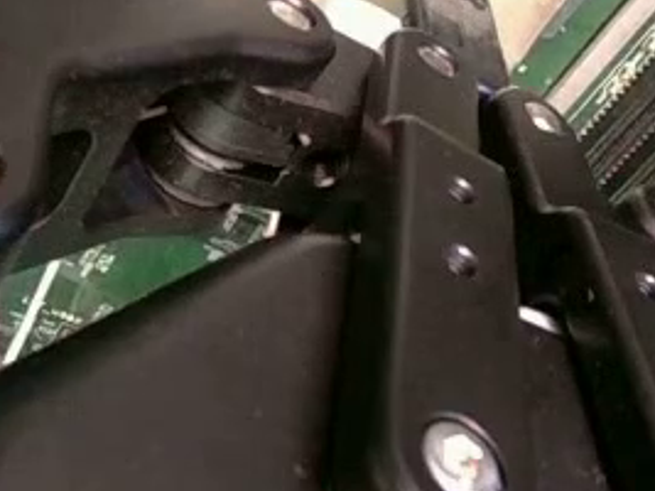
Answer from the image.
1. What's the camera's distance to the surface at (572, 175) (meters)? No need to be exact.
It's roughly 0.12 m from the lens.
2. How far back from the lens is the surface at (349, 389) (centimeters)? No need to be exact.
It's 8 cm away.
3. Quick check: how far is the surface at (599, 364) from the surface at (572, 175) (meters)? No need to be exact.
roughly 0.04 m
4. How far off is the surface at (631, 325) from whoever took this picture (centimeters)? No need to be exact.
Maybe 9 cm.
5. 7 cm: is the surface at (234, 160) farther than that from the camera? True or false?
true
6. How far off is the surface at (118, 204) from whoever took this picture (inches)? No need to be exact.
Estimated at 4 in.
